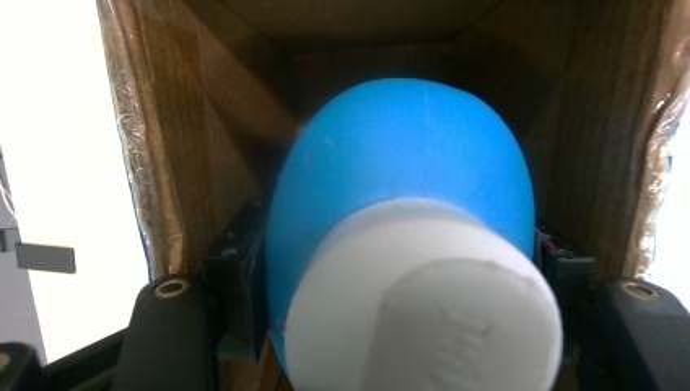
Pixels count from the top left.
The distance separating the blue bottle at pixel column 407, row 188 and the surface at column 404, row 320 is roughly 3 cm.
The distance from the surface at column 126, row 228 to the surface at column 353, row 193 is 26 cm.
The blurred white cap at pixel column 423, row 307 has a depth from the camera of 5 cm.
